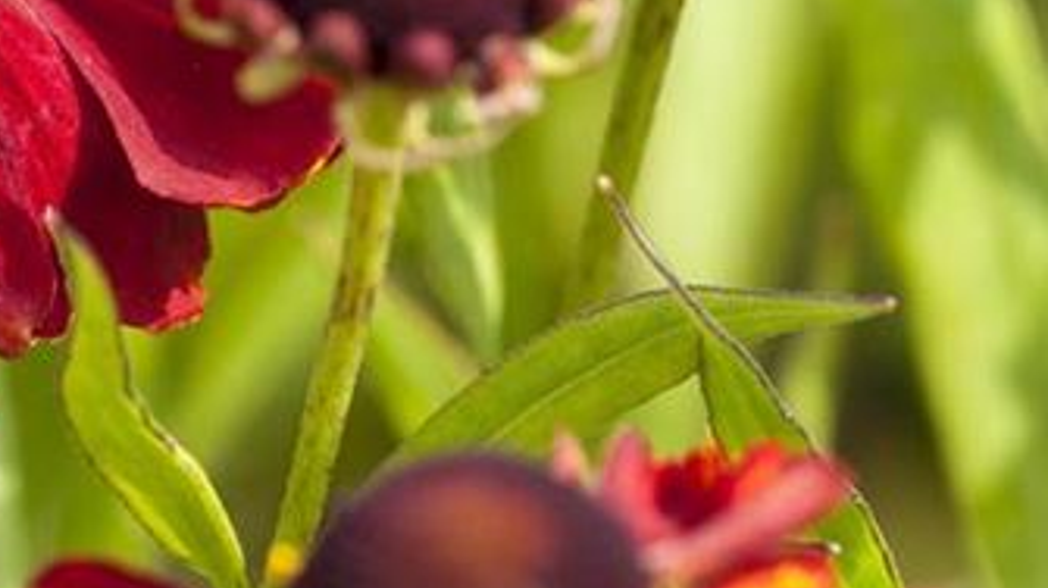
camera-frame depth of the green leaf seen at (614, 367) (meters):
0.23
